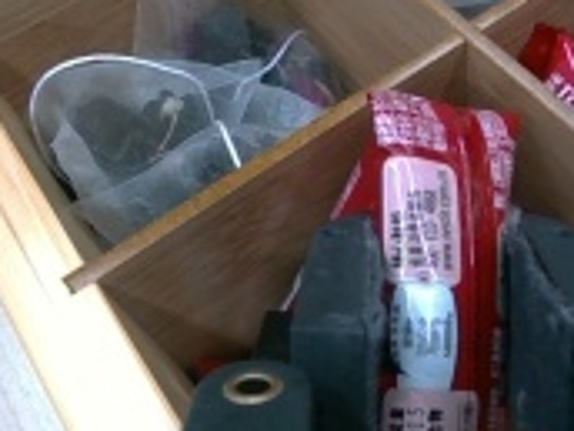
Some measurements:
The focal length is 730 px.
1. how far away is the red sachet at x=432, y=238 from the camera in this shot
0.078m
2. I'd like the distance from the camera to the point at x=188, y=15.
0.157m
3. closer to camera: the point at x=392, y=41 or the point at x=395, y=131?
the point at x=395, y=131
4. Does the camera see the point at x=335, y=118 at a greater distance than the point at x=121, y=135? Reply YES or NO.
NO
5. Estimate the distance that separates the red sachet at x=432, y=238 and the point at x=392, y=41.
0.066m
